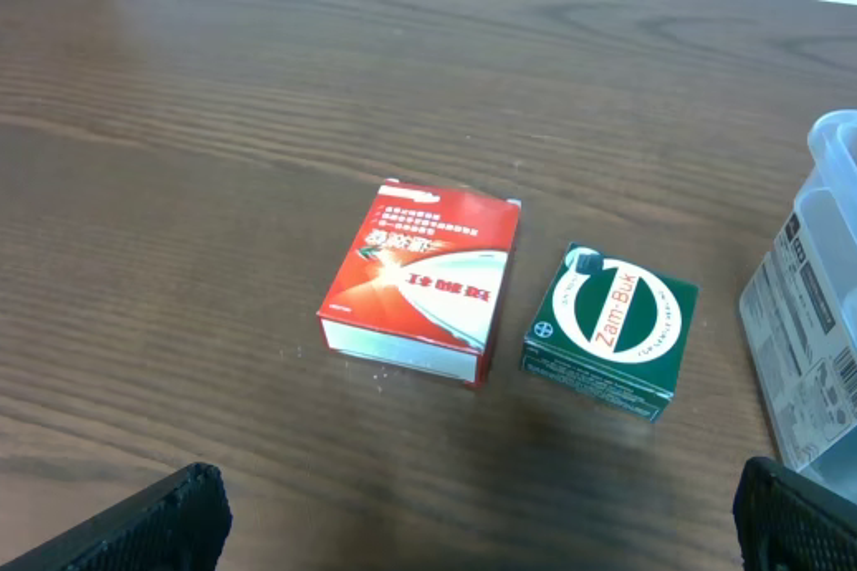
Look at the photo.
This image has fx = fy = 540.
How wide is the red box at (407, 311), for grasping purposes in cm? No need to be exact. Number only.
7
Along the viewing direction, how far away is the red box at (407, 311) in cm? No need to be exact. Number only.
22
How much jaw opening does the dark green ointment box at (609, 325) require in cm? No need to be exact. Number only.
6
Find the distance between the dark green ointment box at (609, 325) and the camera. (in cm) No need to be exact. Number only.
23
